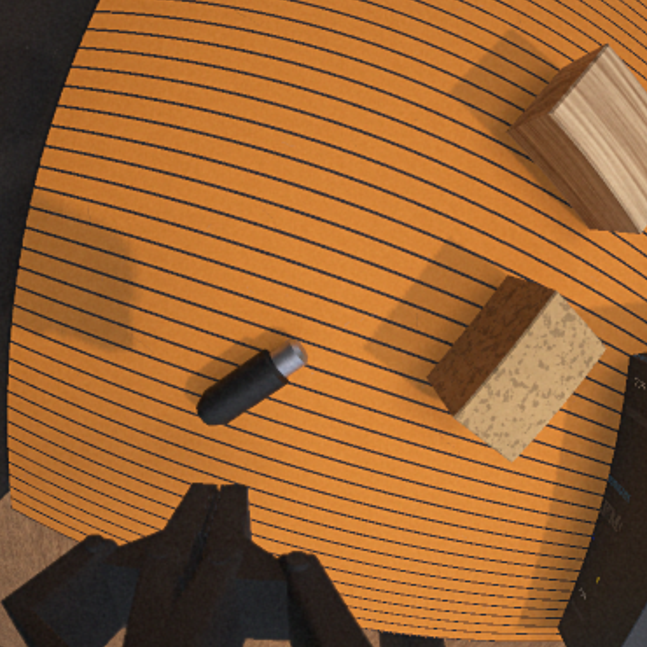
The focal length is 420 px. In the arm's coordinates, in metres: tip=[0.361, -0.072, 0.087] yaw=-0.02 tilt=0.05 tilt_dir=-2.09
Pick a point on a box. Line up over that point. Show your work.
Box: at (516, 364)
Going straight down, the gripper lands at: (259, 402)
Gap right in the picture ≈ 0.098 m
Gap up in the picture ≈ 0.028 m
Picture right, in the arm's axes = (cos(yaw), sin(yaw)) = (cos(-0.02), sin(-0.02)) = (1.000, -0.020)
Picture up, in the arm's axes = (-sin(yaw), cos(yaw)) = (0.020, 1.000)
Move = gap right · picture right + gap up · picture up = 0.098 · (1.000, -0.020) + 0.028 · (0.020, 1.000) = (0.099, 0.026) m
Target = tip + move = (0.361, -0.072) + (0.099, 0.026) = (0.460, -0.046) m
Distance to move = √(0.099² + 0.026²) = 0.102 m
Lined up already (within 0.02 m)? 0.102 ≥ 0.02, so no
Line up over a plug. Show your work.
Plug: at (250, 383)
Going straight down, the gripper lands at: (259, 402)
Gap right in the picture ≈ -0.002 m
Gap up in the picture ≈ 0.010 m
Picture right, in the arm's axes = (cos(yaw), sin(yaw)) = (cos(-0.02), sin(-0.02)) = (1.000, -0.020)
Picture up, in the arm's axes = (-sin(yaw), cos(yaw)) = (0.020, 1.000)
Move = gap right · picture right + gap up · picture up = -0.002 · (1.000, -0.020) + 0.010 · (0.020, 1.000) = (-0.002, 0.010) m
Target = tip + move = (0.361, -0.072) + (-0.002, 0.010) = (0.359, -0.062) m
Distance to move = √((-0.002)² + 0.010²) = 0.010 m
Lined up already (within 0.02 m)? 0.010 < 0.02, so yes
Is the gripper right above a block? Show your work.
Block: at (602, 142)
Going straight down, the gripper lands at: (259, 402)
Gap right in the picture ≈ 0.134 m
Gap up in the picture ≈ 0.115 m
Picture right, in the arm's axes = (cos(yaw), sin(yaw)) = (cos(-0.02), sin(-0.02)) = (1.000, -0.020)
Picture up, in the arm's axes = (-sin(yaw), cos(yaw)) = (0.020, 1.000)
Move = gap right · picture right + gap up · picture up = 0.134 · (1.000, -0.020) + 0.115 · (0.020, 1.000) = (0.136, 0.112) m
Target = tip + move = (0.361, -0.072) + (0.136, 0.112) = (0.497, 0.040) m
Distance to move = √(0.136² + 0.112²) = 0.176 m
Lined up (within 0.02 m)? 0.176 ≥ 0.02, so no
